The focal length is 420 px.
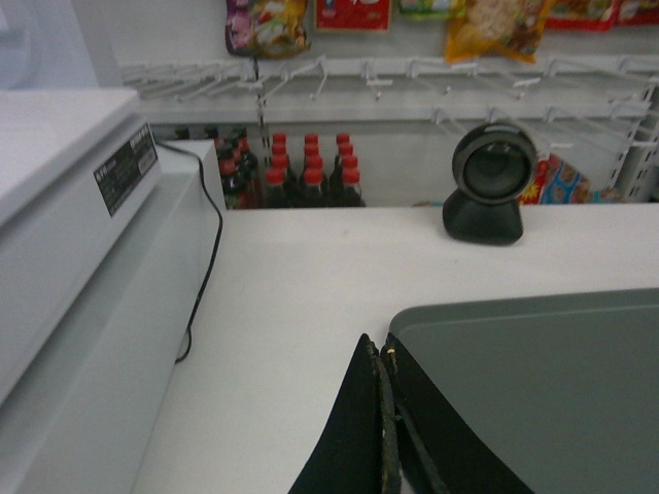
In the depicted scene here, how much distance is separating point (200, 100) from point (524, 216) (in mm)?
689

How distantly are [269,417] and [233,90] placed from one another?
75.3 centimetres

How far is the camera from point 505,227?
0.49 m

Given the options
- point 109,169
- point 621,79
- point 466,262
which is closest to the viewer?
point 109,169

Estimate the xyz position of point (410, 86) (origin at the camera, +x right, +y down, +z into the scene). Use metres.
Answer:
(0.156, -0.364, 0.889)

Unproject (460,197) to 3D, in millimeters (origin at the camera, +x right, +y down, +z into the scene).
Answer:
(148, -71, 497)

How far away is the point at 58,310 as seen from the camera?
210mm

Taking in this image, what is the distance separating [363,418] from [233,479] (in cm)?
24.4

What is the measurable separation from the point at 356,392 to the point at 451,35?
0.91 meters

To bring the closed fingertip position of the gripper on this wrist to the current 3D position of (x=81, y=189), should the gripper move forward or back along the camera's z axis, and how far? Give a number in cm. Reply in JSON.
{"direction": "forward", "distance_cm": 13.8}

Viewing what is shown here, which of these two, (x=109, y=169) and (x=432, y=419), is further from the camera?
(x=109, y=169)

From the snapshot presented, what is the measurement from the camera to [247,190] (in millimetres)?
877

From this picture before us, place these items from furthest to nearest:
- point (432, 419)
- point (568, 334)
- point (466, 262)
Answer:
point (466, 262), point (568, 334), point (432, 419)

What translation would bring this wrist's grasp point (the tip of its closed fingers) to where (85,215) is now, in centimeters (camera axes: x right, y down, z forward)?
(-15.4, -4.6, 14.0)

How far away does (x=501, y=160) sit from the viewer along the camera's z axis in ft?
1.50

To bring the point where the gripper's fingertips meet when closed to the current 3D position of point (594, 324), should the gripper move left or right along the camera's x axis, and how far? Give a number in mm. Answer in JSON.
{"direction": "right", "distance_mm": 231}

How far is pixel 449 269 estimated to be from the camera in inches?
18.07

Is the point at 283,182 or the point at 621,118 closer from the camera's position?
the point at 283,182

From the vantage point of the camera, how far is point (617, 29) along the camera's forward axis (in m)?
0.85

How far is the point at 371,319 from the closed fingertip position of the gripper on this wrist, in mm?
297

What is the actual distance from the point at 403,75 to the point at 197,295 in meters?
0.69

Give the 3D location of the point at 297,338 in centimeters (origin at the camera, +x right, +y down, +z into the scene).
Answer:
(-3.6, 7.4, 37.5)

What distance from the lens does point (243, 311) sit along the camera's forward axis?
40.3 cm

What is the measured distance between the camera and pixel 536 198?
87.8 centimetres

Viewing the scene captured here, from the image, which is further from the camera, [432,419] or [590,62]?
[590,62]

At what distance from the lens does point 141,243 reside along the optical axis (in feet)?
0.99

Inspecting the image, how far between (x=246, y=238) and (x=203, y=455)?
275 millimetres
